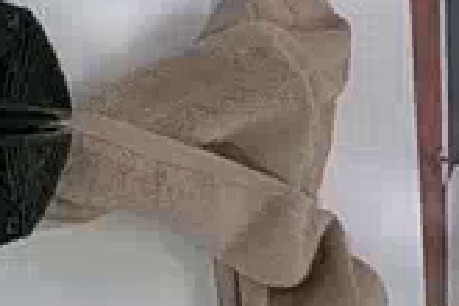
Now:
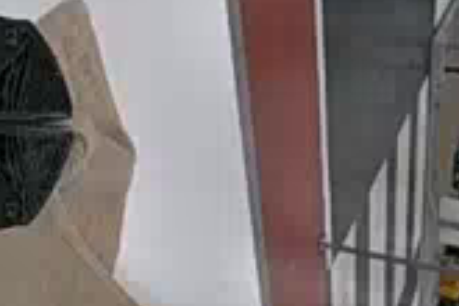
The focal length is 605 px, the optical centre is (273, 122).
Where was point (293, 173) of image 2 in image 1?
hidden
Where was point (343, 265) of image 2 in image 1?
out of view
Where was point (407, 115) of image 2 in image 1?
out of view
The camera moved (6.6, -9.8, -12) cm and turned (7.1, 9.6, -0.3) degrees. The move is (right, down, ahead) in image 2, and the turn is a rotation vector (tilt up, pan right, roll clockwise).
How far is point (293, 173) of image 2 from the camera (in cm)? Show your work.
Same point in image 1: hidden, so can't triangulate
Depth ≈ 319.6 cm
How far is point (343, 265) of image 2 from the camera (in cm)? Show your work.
Same point in image 1: out of view, so can't triangulate
Depth ≈ 440.2 cm
